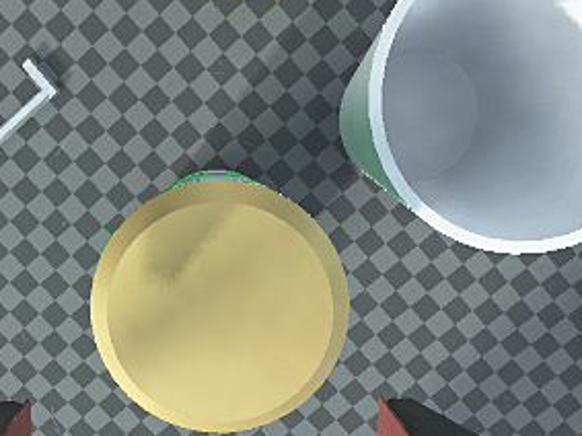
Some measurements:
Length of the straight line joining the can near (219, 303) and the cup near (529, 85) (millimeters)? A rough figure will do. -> 150 mm
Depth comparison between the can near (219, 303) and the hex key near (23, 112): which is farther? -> the hex key
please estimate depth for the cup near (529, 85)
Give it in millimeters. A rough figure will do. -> 231 mm
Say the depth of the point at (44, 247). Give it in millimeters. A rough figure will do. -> 252 mm
